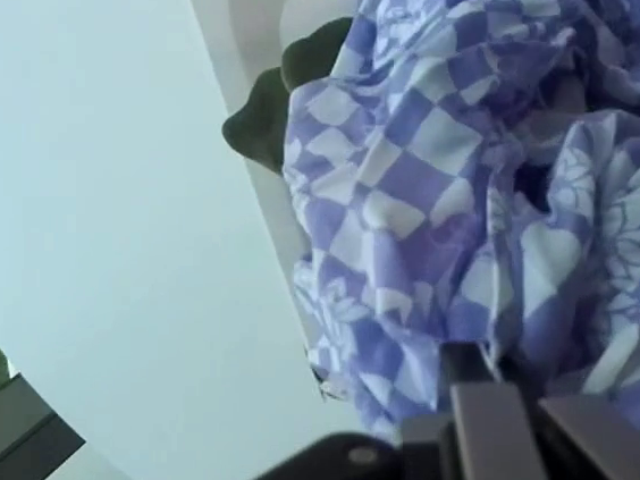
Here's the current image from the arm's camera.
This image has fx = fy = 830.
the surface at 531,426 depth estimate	13.3 cm
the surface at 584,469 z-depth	11.6 cm
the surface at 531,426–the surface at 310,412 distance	56.3 cm
